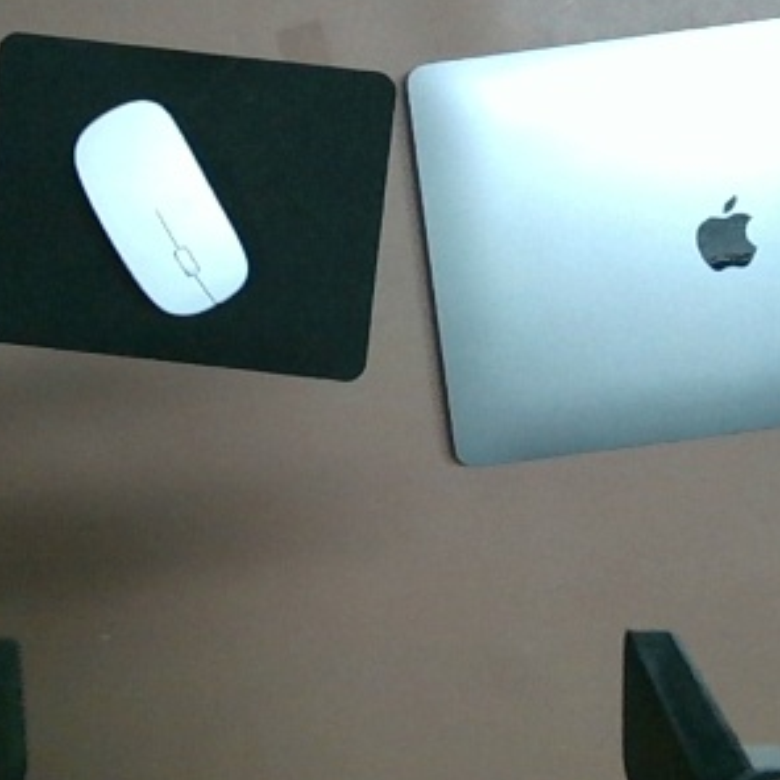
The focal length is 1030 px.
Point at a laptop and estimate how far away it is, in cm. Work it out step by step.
Pixel: (739, 227)
Edge pixels: (698, 31), (749, 428)
Size in the image = sqrt((749 - 698)^2 + (428 - 31)^2) = 400 px
Real size: about 20.8 cm
Depth = focal length * real size / size in the image = 1030 * 20.8 / 400 = 53.6 cm
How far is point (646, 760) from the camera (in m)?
0.134
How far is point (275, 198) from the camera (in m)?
0.529
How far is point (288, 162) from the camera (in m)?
0.527
